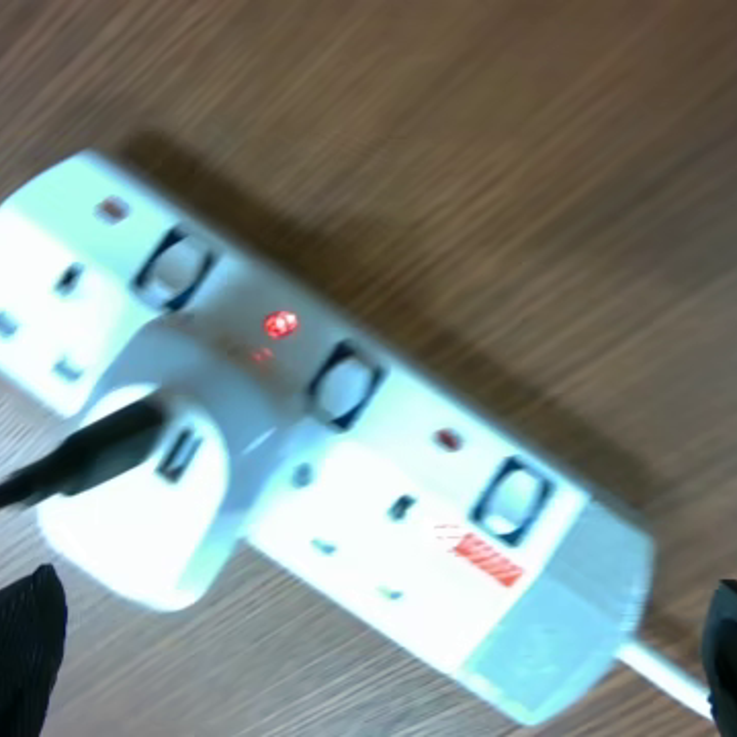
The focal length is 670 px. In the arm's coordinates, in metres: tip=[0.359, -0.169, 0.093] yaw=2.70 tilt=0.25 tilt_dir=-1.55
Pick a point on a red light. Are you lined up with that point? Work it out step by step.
Red light: pixel (279, 324)
Spot straight below the gripper: (422, 436)
Error right in the picture ≈ -0.039 m
Error up in the picture ≈ 0.029 m
Picture right, in the arm's axes = (cos(yaw), sin(yaw)) = (cos(2.70), sin(2.70)) = (-0.904, 0.427)
Picture up, in the arm's axes = (-sin(yaw), cos(yaw)) = (-0.427, -0.904)
Move = error right × picture right + error up × picture up = -0.039 × (-0.904, 0.427) + 0.029 × (-0.427, -0.904) = (0.023, -0.043) m
Goal = tip + move = (0.359, -0.169) + (0.023, -0.043) = (0.382, -0.212) m
Length of the move = √(0.023² + (-0.043)²) = 0.049 m
Lined up (within 0.02 m)? 0.049 ≥ 0.02, so no
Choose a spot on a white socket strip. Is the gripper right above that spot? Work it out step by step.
White socket strip: pixel (334, 461)
Spot straight below the gripper: (422, 436)
Error right in the picture ≈ -0.024 m
Error up in the picture ≈ -0.007 m
Picture right, in the arm's axes = (cos(yaw), sin(yaw)) = (cos(2.70), sin(2.70)) = (-0.904, 0.427)
Picture up, in the arm's axes = (-sin(yaw), cos(yaw)) = (-0.427, -0.904)
Move = error right × picture right + error up × picture up = -0.024 × (-0.904, 0.427) + (-0.007) × (-0.427, -0.904) = (0.025, -0.004) m
Goal = tip + move = (0.359, -0.169) + (0.025, -0.004) = (0.384, -0.173) m
Length of the move = √(0.025² + (-0.004)²) = 0.025 m
Lined up (within 0.02 m)? 0.025 ≥ 0.02, so no
